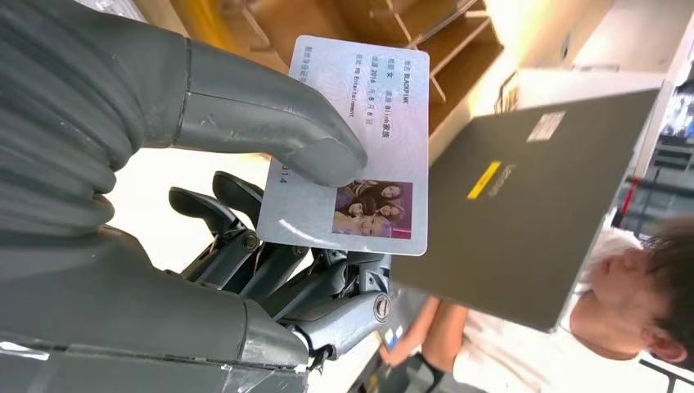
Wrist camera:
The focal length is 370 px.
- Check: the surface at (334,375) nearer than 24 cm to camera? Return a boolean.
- False
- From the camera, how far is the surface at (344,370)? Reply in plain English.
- Approximately 54.1 cm.
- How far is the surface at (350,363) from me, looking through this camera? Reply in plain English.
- The depth is 54.4 cm.
